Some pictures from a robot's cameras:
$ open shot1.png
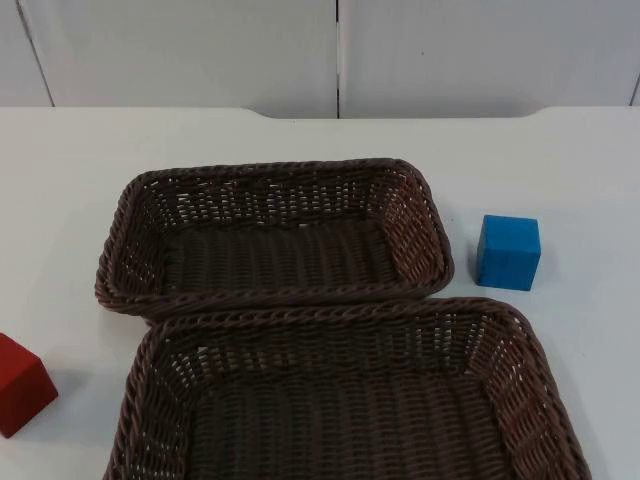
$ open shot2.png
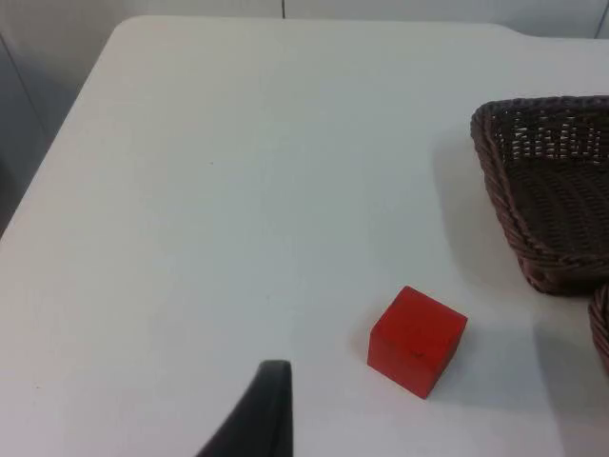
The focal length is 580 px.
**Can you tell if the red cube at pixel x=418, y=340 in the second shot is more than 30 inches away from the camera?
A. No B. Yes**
A. No

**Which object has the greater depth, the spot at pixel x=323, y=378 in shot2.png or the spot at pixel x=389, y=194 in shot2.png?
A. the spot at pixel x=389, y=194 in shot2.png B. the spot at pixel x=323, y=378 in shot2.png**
A. the spot at pixel x=389, y=194 in shot2.png

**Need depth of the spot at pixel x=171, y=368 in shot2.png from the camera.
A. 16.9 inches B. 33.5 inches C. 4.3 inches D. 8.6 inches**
A. 16.9 inches

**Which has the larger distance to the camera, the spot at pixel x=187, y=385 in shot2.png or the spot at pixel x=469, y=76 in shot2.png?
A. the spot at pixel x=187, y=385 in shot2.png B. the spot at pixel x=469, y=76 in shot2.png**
B. the spot at pixel x=469, y=76 in shot2.png

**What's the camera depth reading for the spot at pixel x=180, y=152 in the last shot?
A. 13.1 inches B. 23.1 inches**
B. 23.1 inches

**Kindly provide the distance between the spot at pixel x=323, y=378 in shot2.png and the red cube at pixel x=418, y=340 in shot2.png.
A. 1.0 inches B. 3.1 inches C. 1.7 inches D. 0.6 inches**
B. 3.1 inches

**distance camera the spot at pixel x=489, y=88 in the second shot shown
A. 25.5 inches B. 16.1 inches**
A. 25.5 inches

